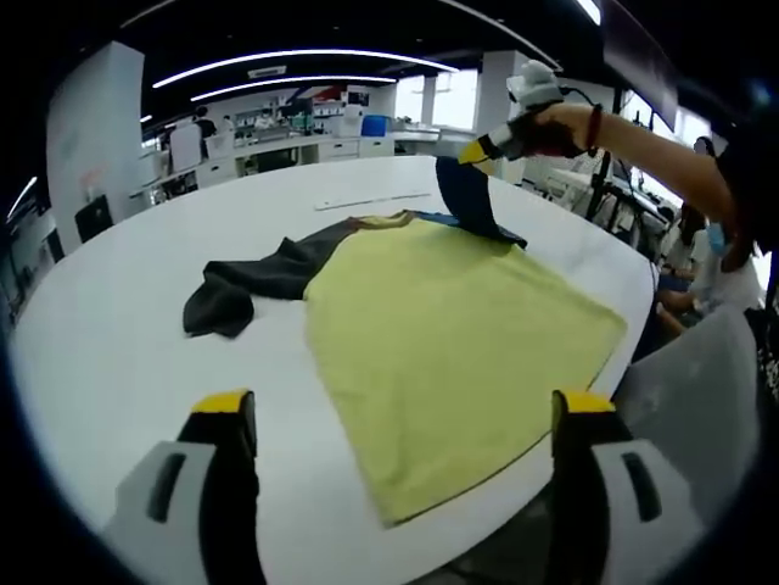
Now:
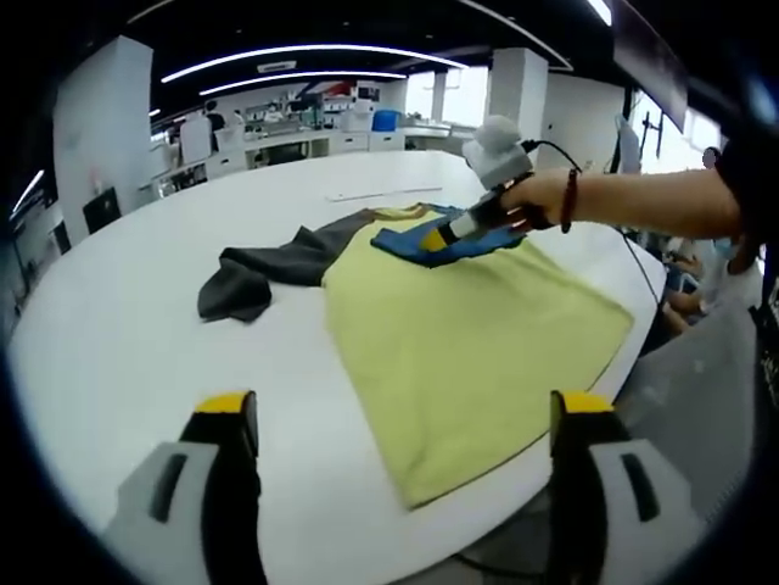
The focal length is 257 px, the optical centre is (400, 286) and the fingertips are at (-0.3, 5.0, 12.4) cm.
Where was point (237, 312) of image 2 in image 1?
[220, 326]
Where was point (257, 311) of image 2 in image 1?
[240, 326]
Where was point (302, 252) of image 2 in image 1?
[285, 265]
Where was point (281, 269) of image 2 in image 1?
[264, 283]
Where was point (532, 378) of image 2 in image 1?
[520, 391]
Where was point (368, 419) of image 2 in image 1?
[348, 436]
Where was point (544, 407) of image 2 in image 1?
[536, 415]
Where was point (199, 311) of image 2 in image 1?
[183, 326]
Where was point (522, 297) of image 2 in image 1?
[511, 306]
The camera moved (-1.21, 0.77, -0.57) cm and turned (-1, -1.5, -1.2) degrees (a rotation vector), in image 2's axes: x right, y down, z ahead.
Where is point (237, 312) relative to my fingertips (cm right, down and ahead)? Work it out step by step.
Match in image 1: (220, 326)
Lens distortion: too large to triangulate
Estimated depth ≈ 24.8 cm
Right of the camera ≈ -18.4 cm
Down from the camera ≈ 2.8 cm
Offset = (right, down, depth) − fingertips = (-18.4, 2.8, 24.8) − (-0.3, 5.0, 12.4) = (-18.1, -2.2, 12.4) cm
Between the fingers? no
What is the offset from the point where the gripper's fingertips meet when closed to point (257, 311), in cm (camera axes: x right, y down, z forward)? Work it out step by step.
Match in image 1: (240, 326)
Lens distortion: too large to triangulate
Estimated depth ≈ 25.3 cm
Right of the camera ≈ -15.9 cm
Down from the camera ≈ 2.7 cm
Offset = (right, down, depth) − fingertips = (-15.9, 2.7, 25.3) − (-0.3, 5.0, 12.4) = (-15.6, -2.3, 12.9) cm
Between the fingers? no
